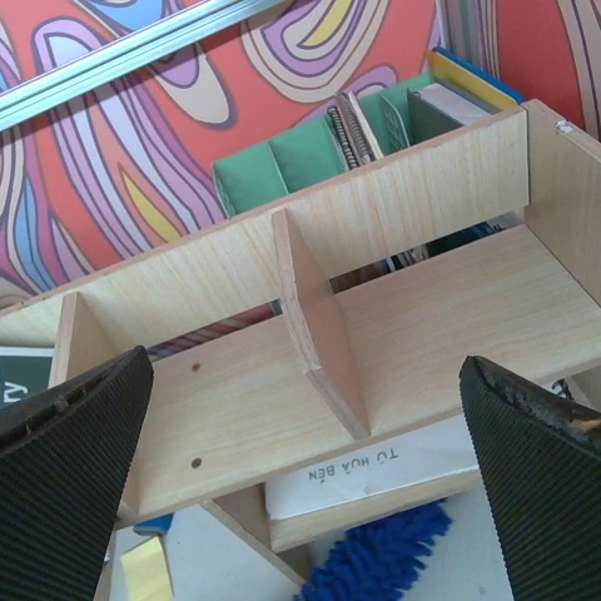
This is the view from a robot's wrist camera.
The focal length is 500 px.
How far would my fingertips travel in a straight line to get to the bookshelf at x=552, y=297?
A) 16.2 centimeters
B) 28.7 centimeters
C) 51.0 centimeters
B
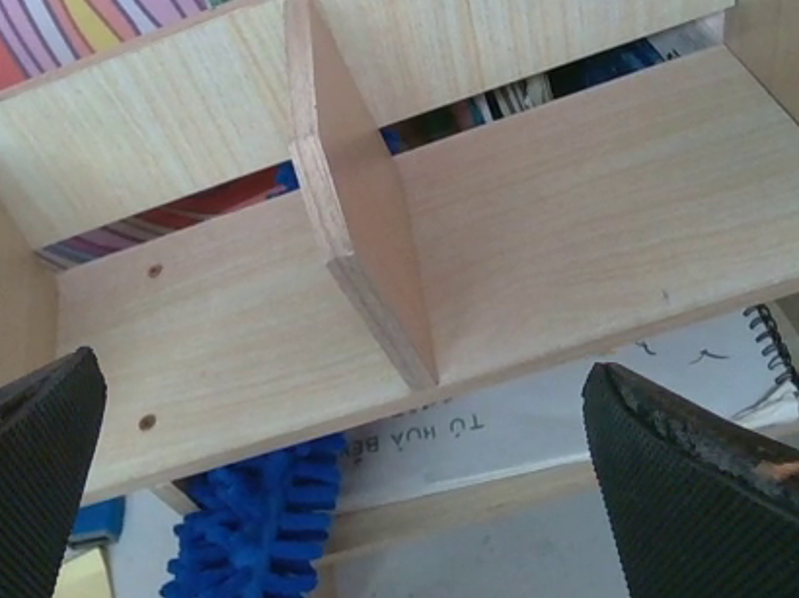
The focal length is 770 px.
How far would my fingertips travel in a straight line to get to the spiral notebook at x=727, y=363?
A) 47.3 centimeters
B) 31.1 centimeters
B
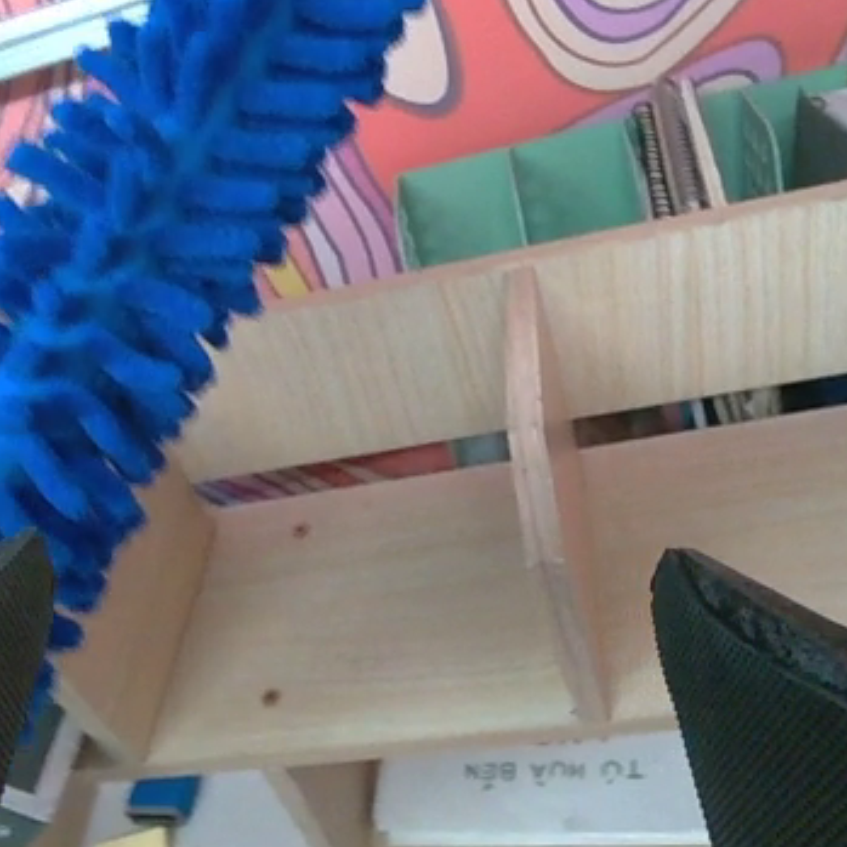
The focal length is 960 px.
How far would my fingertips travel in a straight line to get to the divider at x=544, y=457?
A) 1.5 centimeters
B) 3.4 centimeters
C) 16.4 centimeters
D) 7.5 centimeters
C
